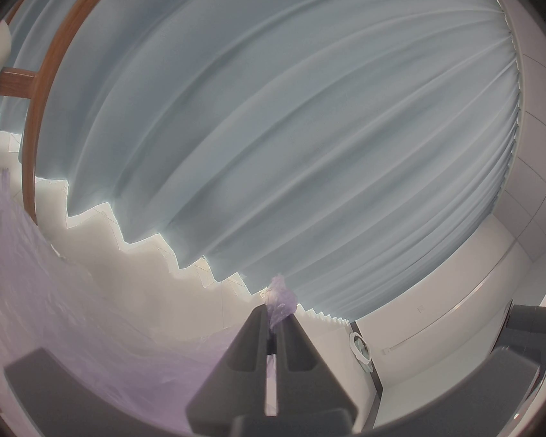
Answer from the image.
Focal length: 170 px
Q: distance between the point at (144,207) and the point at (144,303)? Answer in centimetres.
27.0
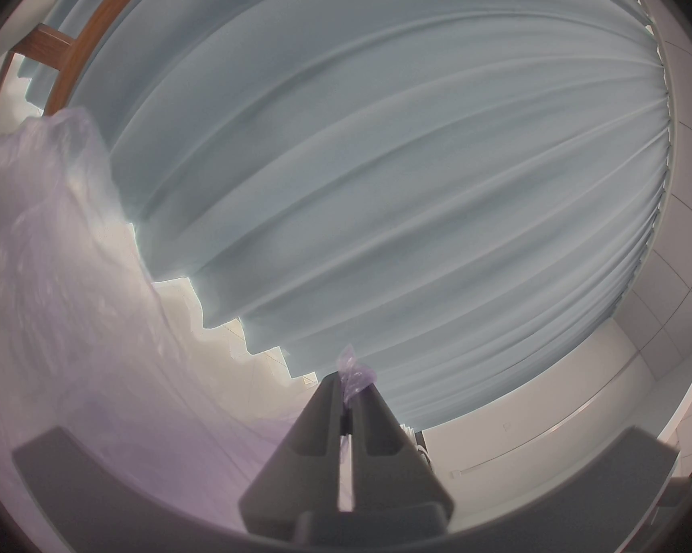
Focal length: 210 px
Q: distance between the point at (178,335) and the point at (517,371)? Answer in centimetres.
191.3
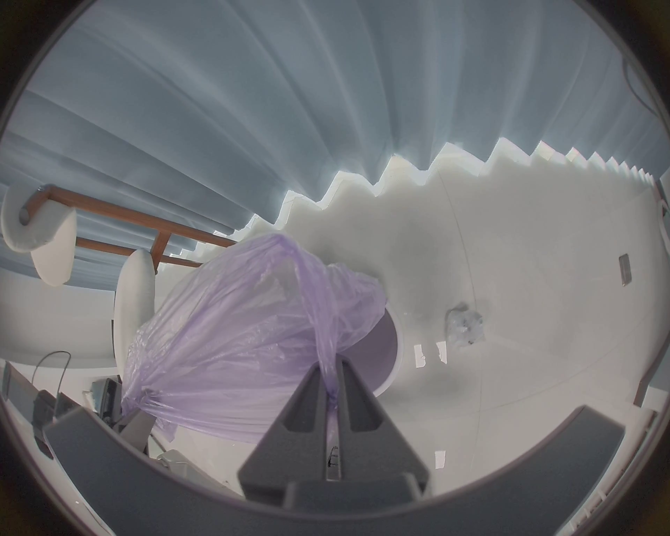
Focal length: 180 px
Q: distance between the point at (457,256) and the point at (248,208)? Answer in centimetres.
64.5
